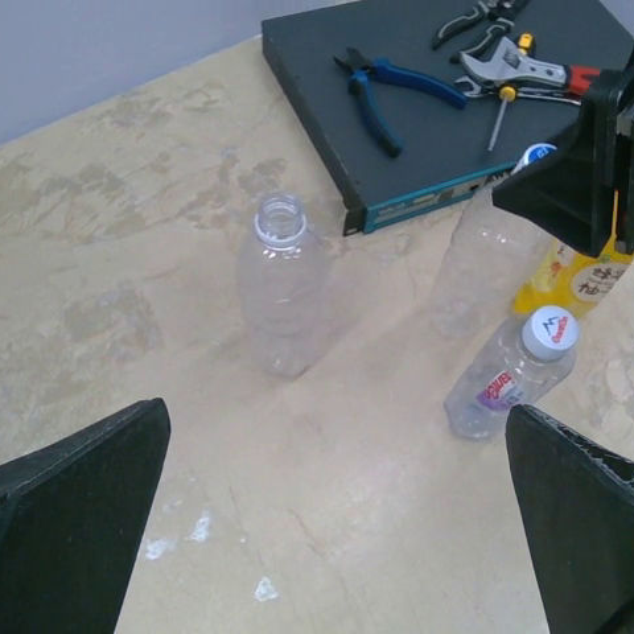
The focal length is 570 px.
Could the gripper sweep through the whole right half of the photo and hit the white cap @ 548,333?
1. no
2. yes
2

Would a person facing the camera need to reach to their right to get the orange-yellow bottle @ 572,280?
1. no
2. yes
1

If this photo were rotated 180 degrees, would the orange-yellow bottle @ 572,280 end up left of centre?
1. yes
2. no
1

